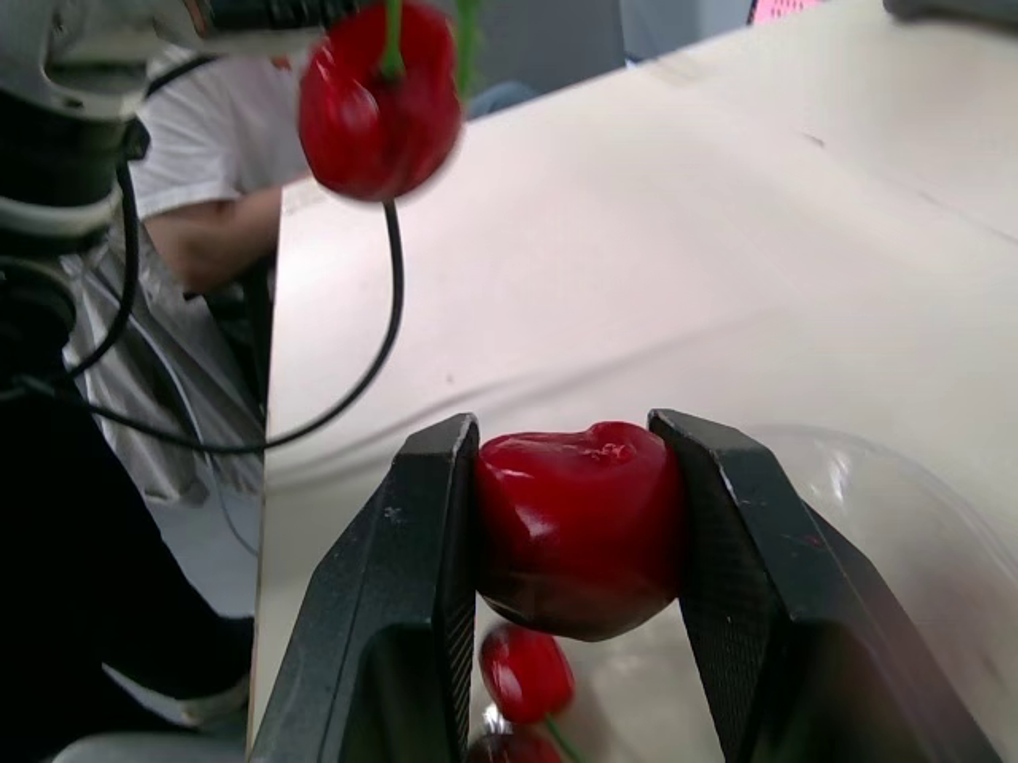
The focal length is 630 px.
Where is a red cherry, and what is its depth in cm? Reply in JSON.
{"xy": [581, 509], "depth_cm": 7.5}
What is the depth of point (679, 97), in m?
0.53
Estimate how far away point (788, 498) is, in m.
0.07
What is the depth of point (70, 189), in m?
0.23
